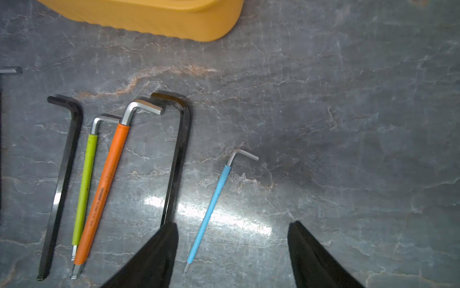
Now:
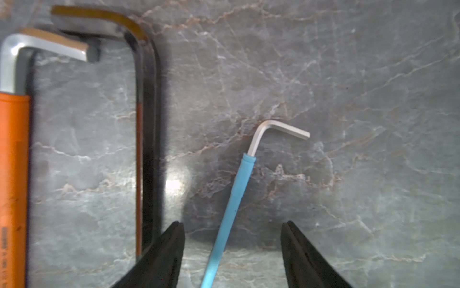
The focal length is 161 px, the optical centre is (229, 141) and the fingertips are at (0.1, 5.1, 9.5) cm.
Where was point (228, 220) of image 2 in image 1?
[213, 201]
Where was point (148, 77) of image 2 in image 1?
[185, 123]
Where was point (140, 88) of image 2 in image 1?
[181, 128]
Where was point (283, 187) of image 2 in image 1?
[245, 185]
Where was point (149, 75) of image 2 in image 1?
[186, 122]
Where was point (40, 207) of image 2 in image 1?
[118, 181]
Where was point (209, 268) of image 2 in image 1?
[200, 231]
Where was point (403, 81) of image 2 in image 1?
[307, 137]
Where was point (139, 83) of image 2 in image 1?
[181, 125]
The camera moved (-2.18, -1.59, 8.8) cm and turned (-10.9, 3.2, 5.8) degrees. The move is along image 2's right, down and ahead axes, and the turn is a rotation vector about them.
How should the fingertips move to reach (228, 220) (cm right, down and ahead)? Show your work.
Match in image 1: (213, 201)
Lens distortion: small
With the camera's turn undone = (213, 201) rotated by (10.9, -3.2, -5.8) degrees = (209, 170)
Shift in y = 170 - 220 = -50 px
Pixels from centre = 170 - 141 = 29 px
Depth = (focal length * move down - pixels from centre * move ahead) / shift = (161 * (-1.59) - 29 * 8.8) / (-50) = (-255.99 - 255.2) / (-50) = -511.19 / (-50) = 10.2 cm
Right of the camera ≈ -0.1 cm
Down from the camera ≈ 4.7 cm
Offset = (right, down, depth) - fingertips = (-0.1, 4.7, 10.2) - (0.1, 5.1, 9.5) = (-0.2, -0.4, 0.7) cm
Would closing now pinch that exact spot? maybe
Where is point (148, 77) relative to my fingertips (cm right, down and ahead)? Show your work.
Match in image 1: (185, 123)
Lens distortion: small
With the camera's turn undone = (185, 123) rotated by (10.9, -3.2, -5.8) degrees = (170, 96)
Shift in x = 170 - 148 = 22 px
Pixels from centre = 170 - 229 = -59 px
Depth = (focal length * move right - pixels from centre * move ahead) / shift = (161 * (-2.18) - (-59) * 8.8) / 22 = (-350.98 - (-519.2)) / 22 = 168.22 / 22 = 7.6 cm
Right of the camera ≈ -3.8 cm
Down from the camera ≈ -2.8 cm
Offset = (right, down, depth) - fingertips = (-3.8, -2.8, 7.6) - (0.1, 5.1, 9.5) = (-3.9, -7.9, -1.9) cm
Would closing now pinch that exact spot? no
